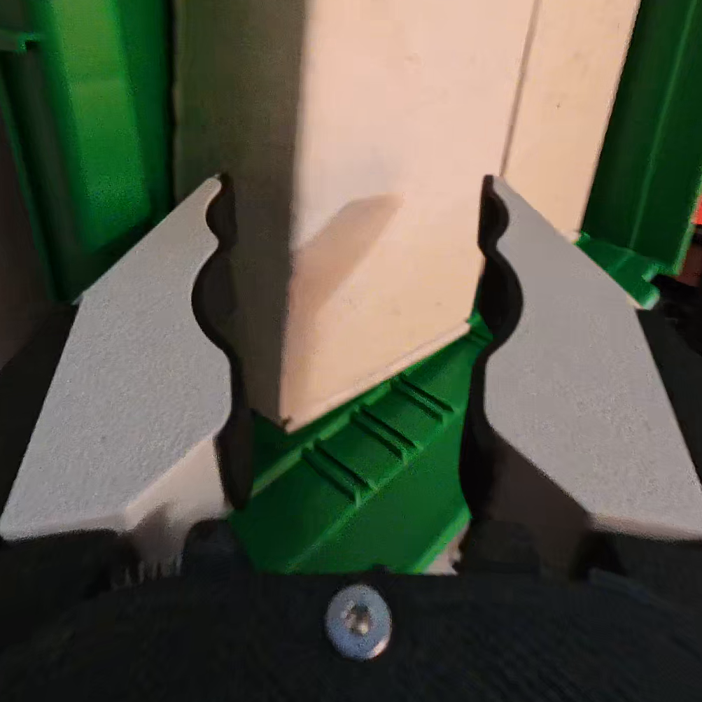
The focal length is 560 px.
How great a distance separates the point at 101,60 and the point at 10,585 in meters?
0.083

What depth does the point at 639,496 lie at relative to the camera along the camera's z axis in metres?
0.068

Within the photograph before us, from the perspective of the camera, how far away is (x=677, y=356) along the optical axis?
83mm

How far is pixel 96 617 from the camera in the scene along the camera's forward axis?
0.185 feet

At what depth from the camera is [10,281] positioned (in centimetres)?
15.5

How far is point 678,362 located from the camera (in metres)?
0.082

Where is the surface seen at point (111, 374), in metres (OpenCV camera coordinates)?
(-0.033, 0.002, 0.081)

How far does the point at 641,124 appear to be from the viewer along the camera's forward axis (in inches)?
11.02

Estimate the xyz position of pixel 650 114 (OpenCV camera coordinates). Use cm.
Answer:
(15.9, -12.7, 27.5)

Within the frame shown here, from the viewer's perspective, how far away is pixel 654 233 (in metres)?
0.307

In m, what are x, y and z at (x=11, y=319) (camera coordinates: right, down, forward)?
(-0.095, -0.012, 0.160)

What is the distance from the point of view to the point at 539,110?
21.0 cm

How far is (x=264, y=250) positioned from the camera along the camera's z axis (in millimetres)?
154
